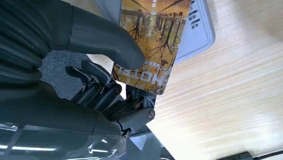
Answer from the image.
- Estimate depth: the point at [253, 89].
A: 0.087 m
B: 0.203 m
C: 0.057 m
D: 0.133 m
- B
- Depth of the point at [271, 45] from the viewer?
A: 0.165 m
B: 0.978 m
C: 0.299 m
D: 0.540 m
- A
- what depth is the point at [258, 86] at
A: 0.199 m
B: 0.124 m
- A
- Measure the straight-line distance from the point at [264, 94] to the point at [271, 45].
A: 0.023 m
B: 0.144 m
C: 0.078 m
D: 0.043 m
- C
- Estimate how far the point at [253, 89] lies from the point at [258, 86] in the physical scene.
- 0.009 m
